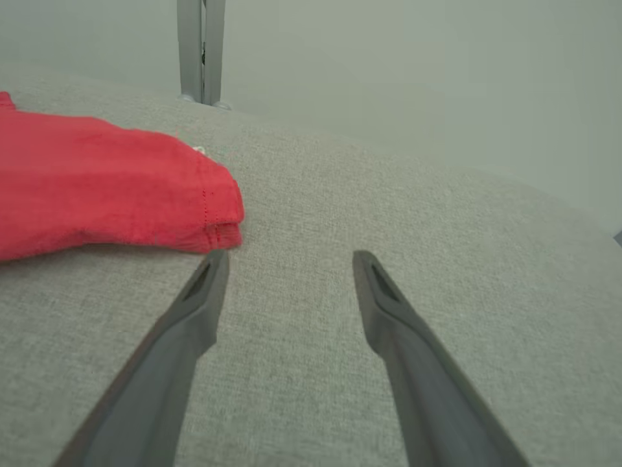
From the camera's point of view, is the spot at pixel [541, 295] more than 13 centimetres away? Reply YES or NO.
YES
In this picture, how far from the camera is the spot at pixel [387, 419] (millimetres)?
around 138 millimetres
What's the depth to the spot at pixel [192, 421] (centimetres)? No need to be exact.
around 12 centimetres
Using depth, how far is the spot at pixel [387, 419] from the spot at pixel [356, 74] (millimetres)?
around 541 millimetres
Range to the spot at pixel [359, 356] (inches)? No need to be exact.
around 6 inches
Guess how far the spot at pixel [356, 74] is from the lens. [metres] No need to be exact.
around 0.55 metres
